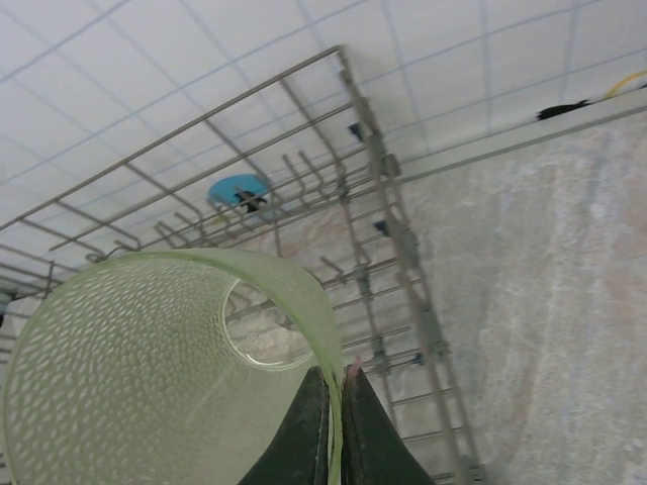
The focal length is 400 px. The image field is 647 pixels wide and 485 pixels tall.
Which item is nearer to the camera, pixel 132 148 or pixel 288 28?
pixel 288 28

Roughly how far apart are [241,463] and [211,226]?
0.47 metres

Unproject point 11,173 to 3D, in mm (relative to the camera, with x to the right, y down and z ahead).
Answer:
(-379, -84, 470)

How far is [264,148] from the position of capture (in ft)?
1.49

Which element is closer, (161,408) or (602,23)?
(161,408)

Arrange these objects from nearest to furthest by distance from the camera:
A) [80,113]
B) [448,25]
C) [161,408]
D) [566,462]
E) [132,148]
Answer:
[161,408]
[566,462]
[448,25]
[80,113]
[132,148]

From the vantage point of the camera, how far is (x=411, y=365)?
0.37 m

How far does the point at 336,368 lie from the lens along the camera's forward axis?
0.09 meters

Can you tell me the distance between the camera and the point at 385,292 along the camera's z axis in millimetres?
408

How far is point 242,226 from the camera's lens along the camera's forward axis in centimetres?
53.9

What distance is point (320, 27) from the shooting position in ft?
1.09

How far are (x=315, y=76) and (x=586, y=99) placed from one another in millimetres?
290

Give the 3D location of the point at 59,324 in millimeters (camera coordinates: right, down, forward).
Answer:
(-66, 20, 97)

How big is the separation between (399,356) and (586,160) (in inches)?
10.27

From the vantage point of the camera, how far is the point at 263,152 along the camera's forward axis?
1.516ft

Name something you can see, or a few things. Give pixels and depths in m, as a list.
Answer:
- pale green translucent plastic tumbler [132, 354]: 0.119 m

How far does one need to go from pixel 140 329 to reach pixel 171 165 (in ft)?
1.30

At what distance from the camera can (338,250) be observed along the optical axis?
456 millimetres
